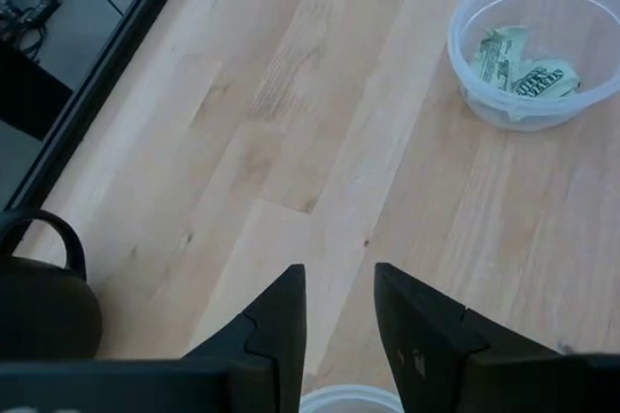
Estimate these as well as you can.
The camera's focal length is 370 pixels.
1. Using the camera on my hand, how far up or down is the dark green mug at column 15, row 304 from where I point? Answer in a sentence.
Aligning the fingers with the dark green mug at column 15, row 304, as seen in the wrist camera, takes a vertical move of 2.8 inches down.
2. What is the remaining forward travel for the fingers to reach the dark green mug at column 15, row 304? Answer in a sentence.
Depth-wise, along the approach, the dark green mug at column 15, row 304 lies in front of the fingers by 3.4 inches.
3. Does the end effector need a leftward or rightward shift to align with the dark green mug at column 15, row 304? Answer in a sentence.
Relative to my fingers, the dark green mug at column 15, row 304 is on my left.
